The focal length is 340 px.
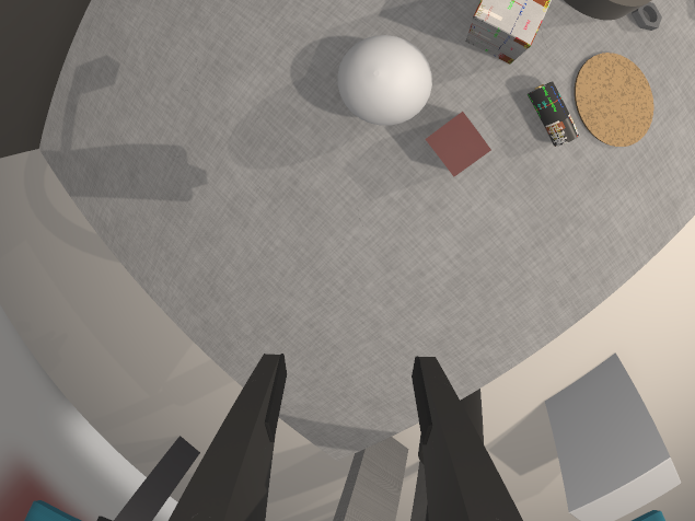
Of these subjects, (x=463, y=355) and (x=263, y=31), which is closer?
(x=263, y=31)

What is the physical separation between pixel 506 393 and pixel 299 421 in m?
1.158

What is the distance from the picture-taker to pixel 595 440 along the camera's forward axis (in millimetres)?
879

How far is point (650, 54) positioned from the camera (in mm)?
188

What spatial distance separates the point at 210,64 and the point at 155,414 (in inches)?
102.31

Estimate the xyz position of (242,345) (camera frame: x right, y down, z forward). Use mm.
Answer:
(-139, 112, 432)

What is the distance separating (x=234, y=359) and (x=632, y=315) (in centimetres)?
139.6

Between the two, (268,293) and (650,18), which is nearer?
(650,18)

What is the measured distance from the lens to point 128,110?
34.7cm

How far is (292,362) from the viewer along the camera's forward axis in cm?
41.9

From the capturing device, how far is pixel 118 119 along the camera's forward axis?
356 millimetres

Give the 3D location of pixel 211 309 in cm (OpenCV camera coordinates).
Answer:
(-17.7, 6.3, 42.2)

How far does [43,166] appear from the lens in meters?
1.553

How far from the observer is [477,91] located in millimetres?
256

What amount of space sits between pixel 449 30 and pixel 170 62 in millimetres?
299

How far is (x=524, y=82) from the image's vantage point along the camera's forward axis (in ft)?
0.790

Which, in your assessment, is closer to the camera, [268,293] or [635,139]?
[635,139]
